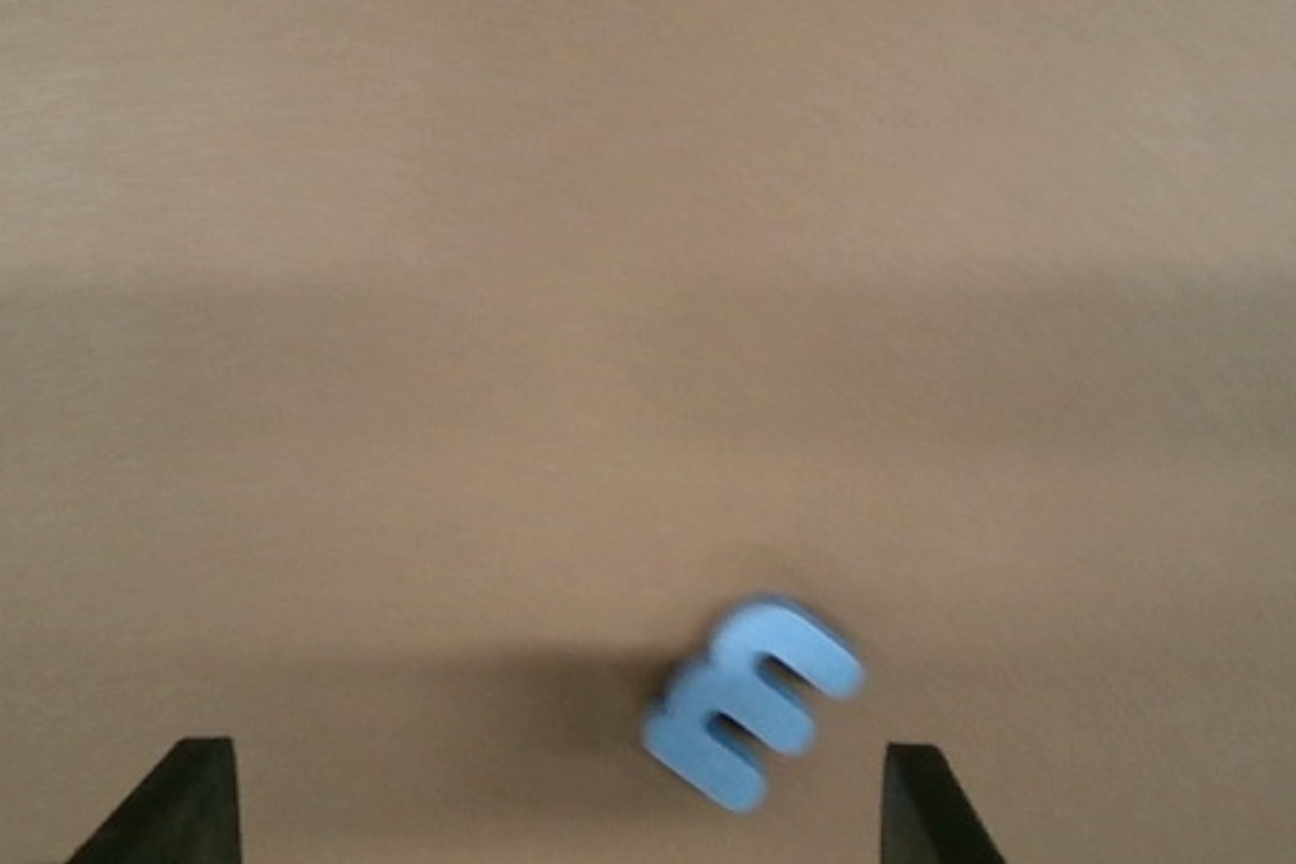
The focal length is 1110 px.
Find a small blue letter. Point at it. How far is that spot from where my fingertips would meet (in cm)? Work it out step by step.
Where the fingertips would meet: at (559, 806), depth ≈ 16.4 cm
Small blue letter: at (717, 689), depth ≈ 19.5 cm
Forward = object depth − fingertip depth = 19.5 − 16.4 = 3.1 cm
Right of the fingertips ≈ 2.6 cm
Down from the fingertips ≈ -0.9 cm
Distance = √(forward² + right² + down²) = √(3.1² + 2.6² + (-0.9)²) = 4.1 cm
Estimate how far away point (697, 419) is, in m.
0.196
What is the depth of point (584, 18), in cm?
18.9
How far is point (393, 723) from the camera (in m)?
0.205
